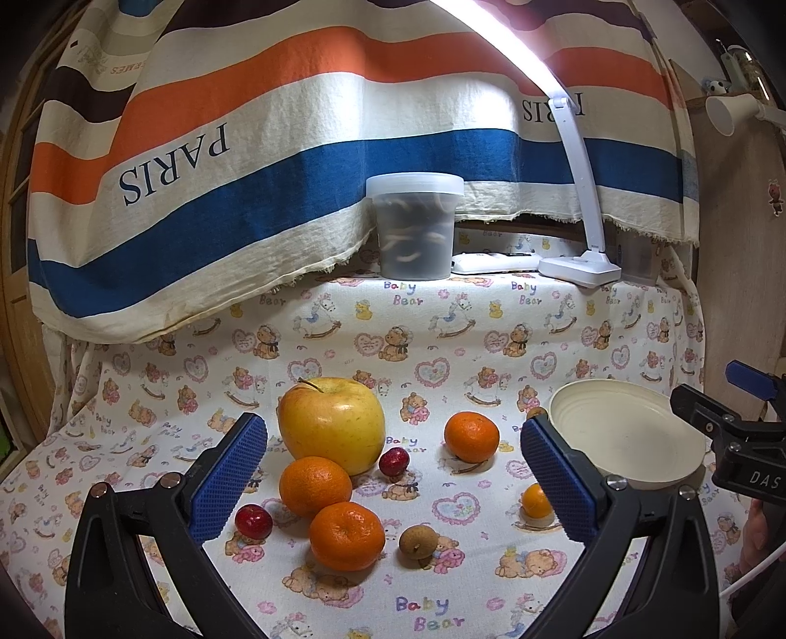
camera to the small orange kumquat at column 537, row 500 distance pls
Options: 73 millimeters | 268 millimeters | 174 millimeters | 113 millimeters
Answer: 174 millimeters
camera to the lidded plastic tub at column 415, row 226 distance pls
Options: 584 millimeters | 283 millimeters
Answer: 283 millimeters
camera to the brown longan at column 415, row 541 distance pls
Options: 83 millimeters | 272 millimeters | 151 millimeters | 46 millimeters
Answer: 151 millimeters
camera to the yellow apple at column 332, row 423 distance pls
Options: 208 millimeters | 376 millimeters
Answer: 208 millimeters
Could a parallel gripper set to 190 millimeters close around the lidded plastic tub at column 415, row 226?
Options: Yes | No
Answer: Yes
